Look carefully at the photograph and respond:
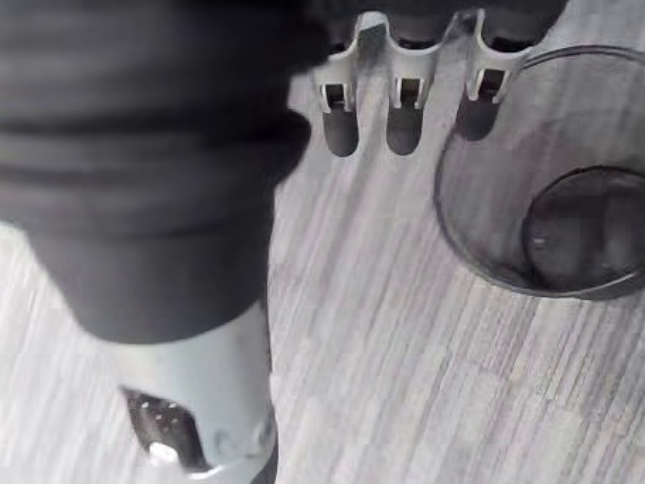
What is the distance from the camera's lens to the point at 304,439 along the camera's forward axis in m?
0.74

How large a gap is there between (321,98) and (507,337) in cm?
52.8

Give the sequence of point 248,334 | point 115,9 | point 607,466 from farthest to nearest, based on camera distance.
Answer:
point 607,466 → point 248,334 → point 115,9

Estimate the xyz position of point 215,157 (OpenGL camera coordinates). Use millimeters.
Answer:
(-12, 9, -47)

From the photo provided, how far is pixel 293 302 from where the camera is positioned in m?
0.84

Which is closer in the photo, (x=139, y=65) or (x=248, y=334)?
(x=139, y=65)

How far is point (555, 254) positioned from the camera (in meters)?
0.51

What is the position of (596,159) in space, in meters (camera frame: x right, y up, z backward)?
(0.340, 0.103, -0.514)

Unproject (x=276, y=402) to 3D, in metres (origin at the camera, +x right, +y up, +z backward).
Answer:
(-0.087, -0.304, -0.798)

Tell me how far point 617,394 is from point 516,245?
0.691 feet

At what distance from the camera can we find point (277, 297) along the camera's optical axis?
0.87 metres

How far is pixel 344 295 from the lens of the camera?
2.492ft

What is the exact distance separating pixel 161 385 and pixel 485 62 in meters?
0.11

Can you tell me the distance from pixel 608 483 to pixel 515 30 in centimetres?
57.4

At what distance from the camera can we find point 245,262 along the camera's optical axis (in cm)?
5.9

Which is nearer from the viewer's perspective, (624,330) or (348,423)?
(624,330)

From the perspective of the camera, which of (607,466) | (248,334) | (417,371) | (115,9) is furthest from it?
(417,371)

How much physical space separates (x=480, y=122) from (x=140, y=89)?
0.459 feet

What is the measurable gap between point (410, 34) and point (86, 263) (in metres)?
0.11

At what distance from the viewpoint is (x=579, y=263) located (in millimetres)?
500

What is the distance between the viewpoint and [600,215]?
1.633ft

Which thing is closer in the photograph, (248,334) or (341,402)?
(248,334)

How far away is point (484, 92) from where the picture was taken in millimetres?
135
